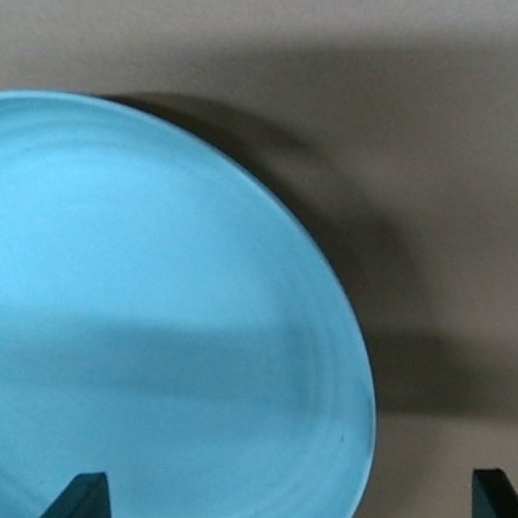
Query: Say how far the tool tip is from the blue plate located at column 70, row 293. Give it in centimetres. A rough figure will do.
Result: The distance separating the blue plate from the fingertips is 12 cm.
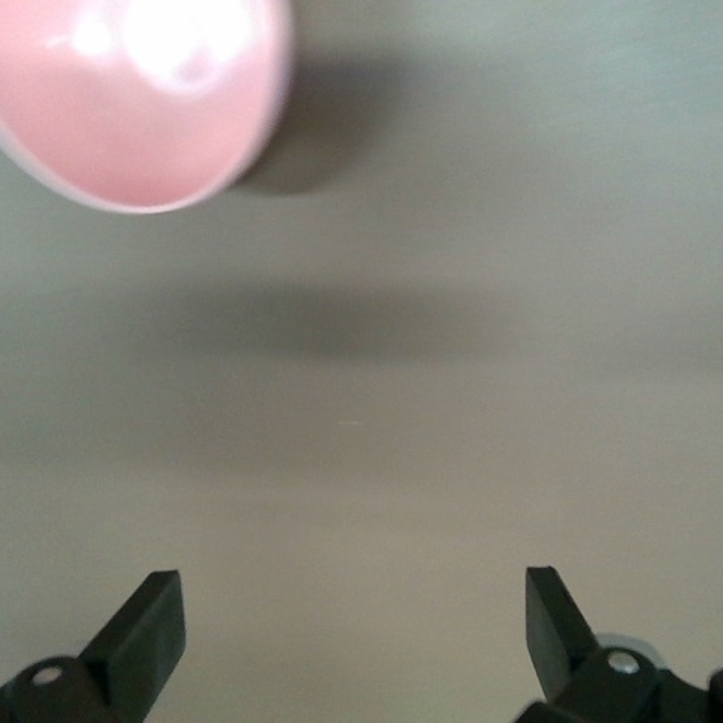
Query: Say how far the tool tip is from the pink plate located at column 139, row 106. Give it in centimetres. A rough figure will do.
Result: The distance separating the pink plate from the fingertips is 25 cm.
